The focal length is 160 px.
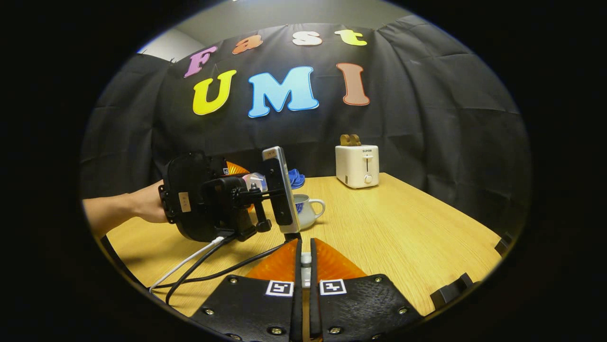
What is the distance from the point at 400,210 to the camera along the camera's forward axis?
31.2 centimetres

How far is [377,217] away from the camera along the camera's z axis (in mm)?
304

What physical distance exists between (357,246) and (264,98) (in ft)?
2.52

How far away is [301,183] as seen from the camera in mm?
623

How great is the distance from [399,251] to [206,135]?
0.93 m

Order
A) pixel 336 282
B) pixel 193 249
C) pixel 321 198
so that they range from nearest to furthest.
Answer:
pixel 336 282 → pixel 193 249 → pixel 321 198

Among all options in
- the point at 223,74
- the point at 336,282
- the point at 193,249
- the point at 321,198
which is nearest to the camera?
the point at 336,282

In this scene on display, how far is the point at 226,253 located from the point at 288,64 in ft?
3.02

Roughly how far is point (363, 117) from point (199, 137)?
88.1 cm

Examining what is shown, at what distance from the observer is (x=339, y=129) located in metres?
0.68

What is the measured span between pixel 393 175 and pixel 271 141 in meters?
0.65

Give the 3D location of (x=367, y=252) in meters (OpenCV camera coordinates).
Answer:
(0.101, 0.141, 0.197)

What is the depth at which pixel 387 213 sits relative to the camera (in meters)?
0.31

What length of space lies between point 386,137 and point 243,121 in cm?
73.2

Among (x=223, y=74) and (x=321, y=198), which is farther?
(x=223, y=74)

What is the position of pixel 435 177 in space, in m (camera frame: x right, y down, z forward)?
(0.621, 0.017, 0.522)

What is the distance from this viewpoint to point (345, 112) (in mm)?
662

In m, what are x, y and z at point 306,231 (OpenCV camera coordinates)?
(0.004, 0.130, 0.287)

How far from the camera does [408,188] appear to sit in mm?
446

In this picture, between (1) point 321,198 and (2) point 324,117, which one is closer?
(1) point 321,198

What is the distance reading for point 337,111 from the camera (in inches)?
26.03

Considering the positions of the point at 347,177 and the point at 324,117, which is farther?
the point at 324,117

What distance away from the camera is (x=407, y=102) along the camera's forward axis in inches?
23.70
